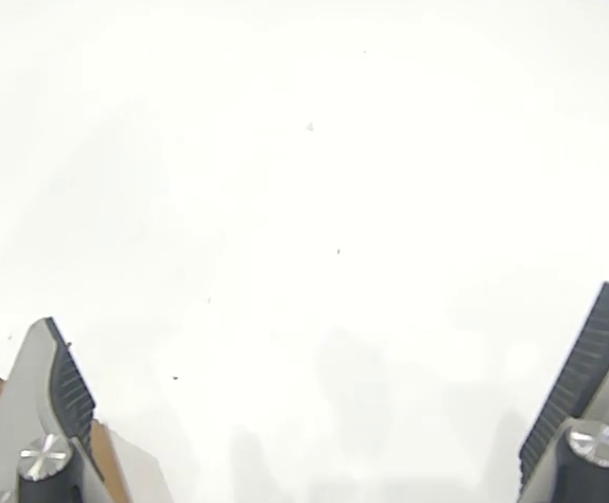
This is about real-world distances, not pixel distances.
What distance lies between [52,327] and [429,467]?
171 millimetres

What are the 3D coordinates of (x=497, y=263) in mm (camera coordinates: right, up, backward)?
(103, -6, -263)

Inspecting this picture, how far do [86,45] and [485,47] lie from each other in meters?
0.36

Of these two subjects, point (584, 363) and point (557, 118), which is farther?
point (557, 118)

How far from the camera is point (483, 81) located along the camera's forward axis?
0.34 m

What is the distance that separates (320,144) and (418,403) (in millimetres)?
183

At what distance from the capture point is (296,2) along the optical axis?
17.55 inches

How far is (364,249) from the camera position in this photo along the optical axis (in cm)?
28.5

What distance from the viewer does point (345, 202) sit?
0.31 meters

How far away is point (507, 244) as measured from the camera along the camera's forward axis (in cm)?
26.8

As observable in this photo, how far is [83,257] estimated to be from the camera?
0.33 meters

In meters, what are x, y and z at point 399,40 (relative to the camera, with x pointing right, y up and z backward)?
(0.075, 0.155, -0.385)

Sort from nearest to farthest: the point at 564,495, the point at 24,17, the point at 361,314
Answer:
1. the point at 564,495
2. the point at 361,314
3. the point at 24,17

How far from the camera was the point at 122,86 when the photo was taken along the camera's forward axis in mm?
434

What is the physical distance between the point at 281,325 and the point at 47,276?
16.8cm

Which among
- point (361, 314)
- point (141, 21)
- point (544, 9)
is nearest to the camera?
point (361, 314)

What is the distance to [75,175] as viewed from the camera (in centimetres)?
38.1

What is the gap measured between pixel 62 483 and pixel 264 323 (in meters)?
0.20

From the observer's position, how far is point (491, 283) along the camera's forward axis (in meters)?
0.26

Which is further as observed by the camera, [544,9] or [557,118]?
[544,9]

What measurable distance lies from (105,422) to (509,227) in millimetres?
238

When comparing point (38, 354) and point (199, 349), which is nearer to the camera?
point (38, 354)

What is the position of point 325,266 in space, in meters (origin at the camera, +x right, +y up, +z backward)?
(0.016, -0.008, -0.284)
